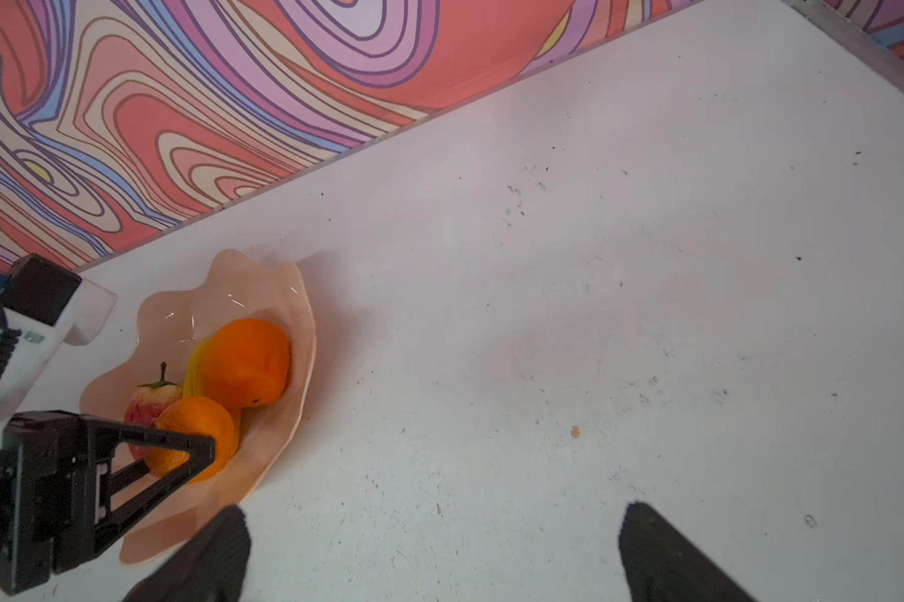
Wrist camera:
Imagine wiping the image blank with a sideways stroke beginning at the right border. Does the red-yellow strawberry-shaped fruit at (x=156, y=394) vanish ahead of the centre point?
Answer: no
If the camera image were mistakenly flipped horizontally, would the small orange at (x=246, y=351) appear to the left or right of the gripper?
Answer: right
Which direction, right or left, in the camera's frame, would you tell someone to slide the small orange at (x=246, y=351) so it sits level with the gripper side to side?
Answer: right
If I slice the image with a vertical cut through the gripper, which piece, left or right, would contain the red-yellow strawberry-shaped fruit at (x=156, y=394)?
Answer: left
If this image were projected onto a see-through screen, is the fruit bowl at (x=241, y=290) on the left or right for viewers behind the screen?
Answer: right
